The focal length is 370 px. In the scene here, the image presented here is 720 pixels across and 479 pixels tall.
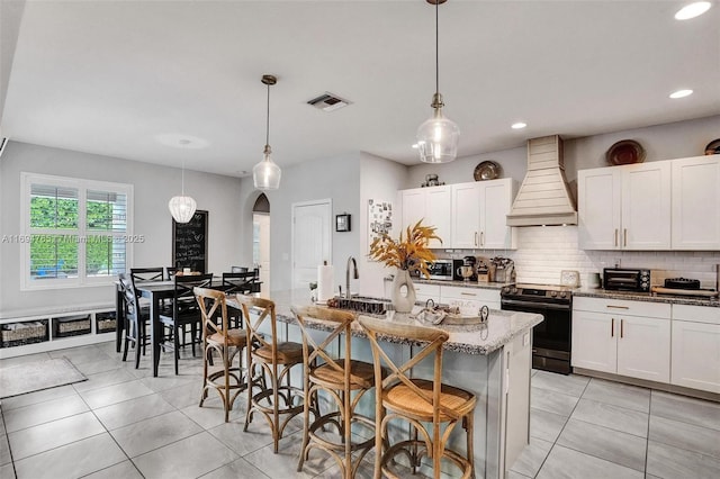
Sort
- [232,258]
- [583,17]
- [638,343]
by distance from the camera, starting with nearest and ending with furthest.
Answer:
[583,17] → [638,343] → [232,258]

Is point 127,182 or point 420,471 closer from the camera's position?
point 420,471

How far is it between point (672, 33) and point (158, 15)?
10.2ft

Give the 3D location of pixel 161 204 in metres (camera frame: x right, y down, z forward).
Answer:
(-3.28, -0.59, 6.12)

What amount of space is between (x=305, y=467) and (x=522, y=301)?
9.71ft

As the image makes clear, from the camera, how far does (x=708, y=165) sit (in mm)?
3514

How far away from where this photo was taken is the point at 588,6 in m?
2.05

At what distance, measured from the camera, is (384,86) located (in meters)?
3.08

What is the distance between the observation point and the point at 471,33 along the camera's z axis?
2316mm

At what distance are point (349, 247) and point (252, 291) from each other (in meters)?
1.49

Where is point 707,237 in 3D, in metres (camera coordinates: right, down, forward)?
(3.31, -0.02, 3.53)

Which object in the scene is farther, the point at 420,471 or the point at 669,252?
the point at 669,252

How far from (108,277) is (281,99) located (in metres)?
4.21

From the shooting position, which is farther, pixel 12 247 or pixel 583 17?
pixel 12 247

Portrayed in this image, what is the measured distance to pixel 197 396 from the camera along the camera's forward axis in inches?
132

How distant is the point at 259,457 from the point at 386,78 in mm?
2878

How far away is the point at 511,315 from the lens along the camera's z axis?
8.23 feet

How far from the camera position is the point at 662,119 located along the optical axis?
381 centimetres

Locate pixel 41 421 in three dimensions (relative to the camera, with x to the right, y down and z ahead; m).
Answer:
(-2.48, 1.41, 2.88)

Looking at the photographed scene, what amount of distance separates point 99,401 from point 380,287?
11.7 feet

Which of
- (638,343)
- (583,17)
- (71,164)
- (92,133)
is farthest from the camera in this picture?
(71,164)

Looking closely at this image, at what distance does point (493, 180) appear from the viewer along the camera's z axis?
4887mm

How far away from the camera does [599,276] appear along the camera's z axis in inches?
169
